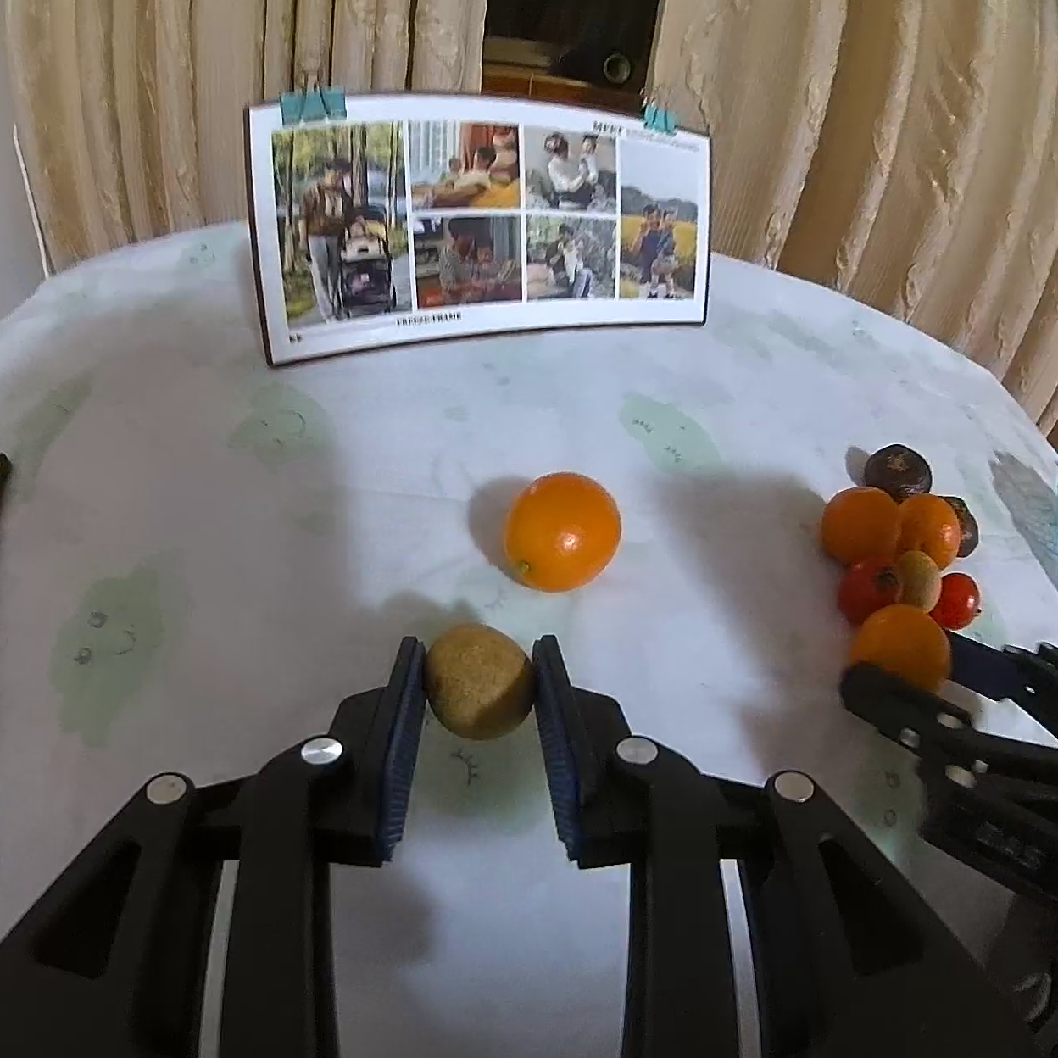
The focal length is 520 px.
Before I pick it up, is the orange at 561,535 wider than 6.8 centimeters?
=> no
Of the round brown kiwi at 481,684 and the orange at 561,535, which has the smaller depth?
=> The round brown kiwi, by the look of it.
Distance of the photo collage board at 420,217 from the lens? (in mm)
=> 238 millimeters.
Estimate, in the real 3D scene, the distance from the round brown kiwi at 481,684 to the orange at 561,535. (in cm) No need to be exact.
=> Straight line: 6 centimeters.
